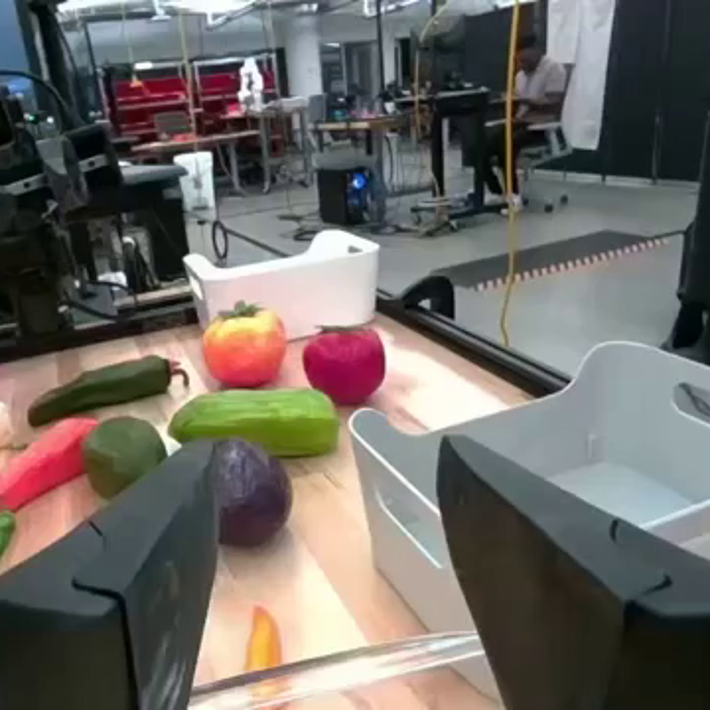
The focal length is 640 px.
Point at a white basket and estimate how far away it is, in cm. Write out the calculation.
Location: (314, 284)
Opposite edges: (281, 258), (295, 338)
Size in the image = √((295 - 281)² + (338 - 258)²) = 81 px
Actual size ≈ 8.6 cm
Depth = focal length × actual size / size in the image = 640 × 8.6 / 81 = 68.0 cm
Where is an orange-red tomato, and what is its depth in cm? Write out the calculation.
Location: (245, 336)
Opposite edges: (204, 345), (284, 345)
Size in the image = 284 - 204 = 80 px
Actual size ≈ 7.0 cm
Depth = focal length × actual size / size in the image = 640 × 7.0 / 80 = 56.0 cm
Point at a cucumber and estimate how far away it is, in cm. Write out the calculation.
Location: (131, 381)
Opposite edges: (31, 407), (179, 367)
Size in the image = √((179 - 31)² + (407 - 367)²) = 153 px
Actual size ≈ 13.4 cm
Depth = focal length × actual size / size in the image = 640 × 13.4 / 153 = 56.1 cm
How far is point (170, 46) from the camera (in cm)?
444.5
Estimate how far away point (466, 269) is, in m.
3.932
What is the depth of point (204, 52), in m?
4.497
